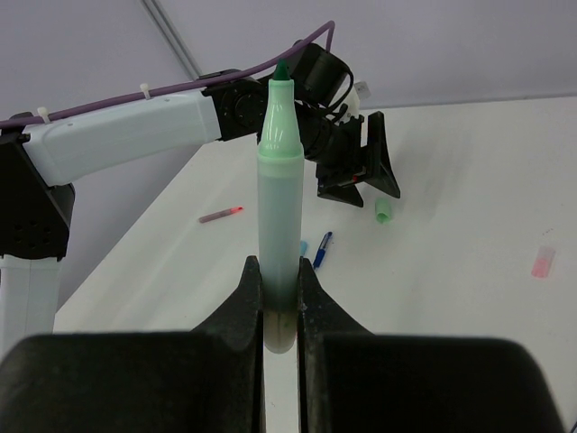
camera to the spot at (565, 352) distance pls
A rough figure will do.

I'd say 344 millimeters.

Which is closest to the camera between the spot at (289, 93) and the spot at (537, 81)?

It's the spot at (289, 93).

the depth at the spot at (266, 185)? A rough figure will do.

104 millimeters or so.

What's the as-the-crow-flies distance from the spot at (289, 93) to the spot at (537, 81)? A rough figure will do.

Estimated: 695 millimeters.

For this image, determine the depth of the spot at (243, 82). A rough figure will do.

355 millimeters from the camera.

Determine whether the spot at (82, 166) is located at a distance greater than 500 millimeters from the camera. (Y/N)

N.

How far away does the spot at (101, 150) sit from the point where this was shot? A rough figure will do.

Roughly 338 millimeters.

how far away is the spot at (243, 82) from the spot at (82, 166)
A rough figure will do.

About 178 millimeters.

